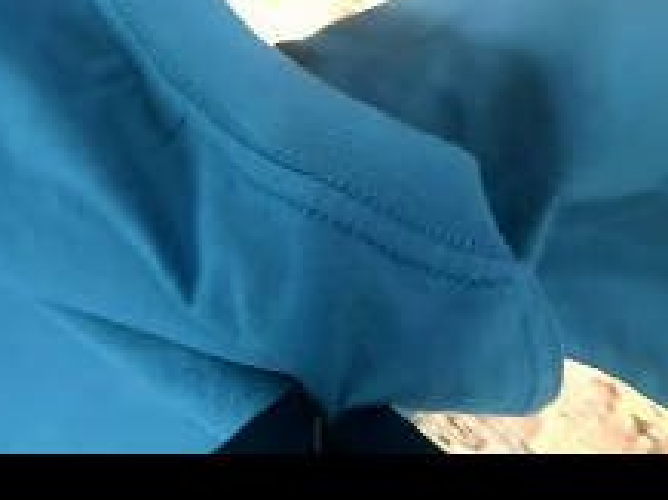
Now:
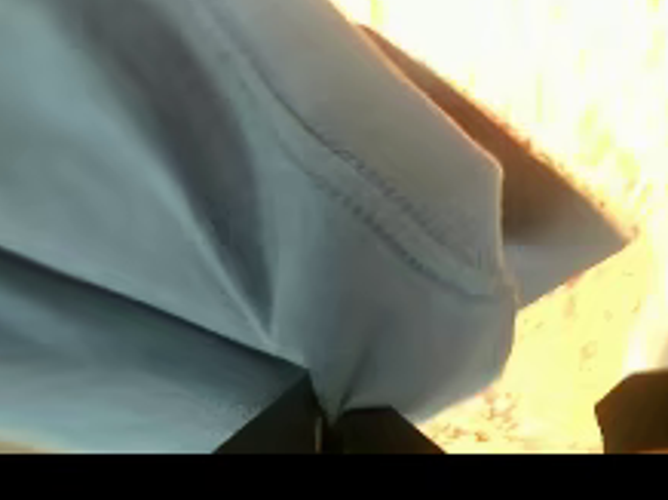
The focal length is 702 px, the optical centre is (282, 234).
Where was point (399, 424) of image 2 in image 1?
on the gripper
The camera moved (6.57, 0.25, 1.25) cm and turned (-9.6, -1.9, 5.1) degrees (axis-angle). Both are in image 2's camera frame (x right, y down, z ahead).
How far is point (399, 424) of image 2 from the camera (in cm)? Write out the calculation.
In image 1: it moves with the camera, so can't triangulate
Estimated depth ~ 15.0 cm
